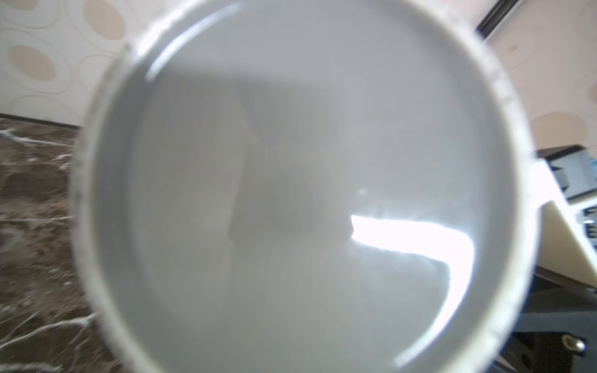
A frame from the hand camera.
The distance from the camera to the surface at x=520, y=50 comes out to 0.562 m.
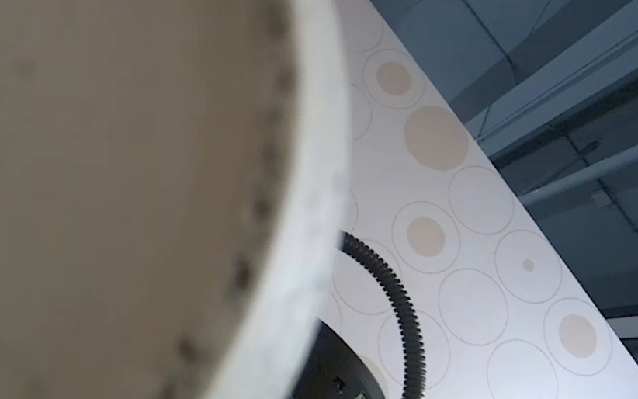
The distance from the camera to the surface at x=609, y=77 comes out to 2.618 m.
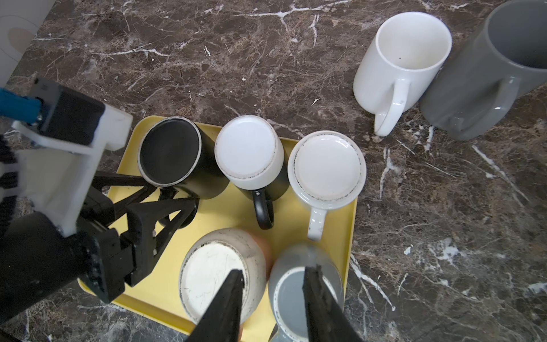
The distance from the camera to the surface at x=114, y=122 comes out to 0.138 m.
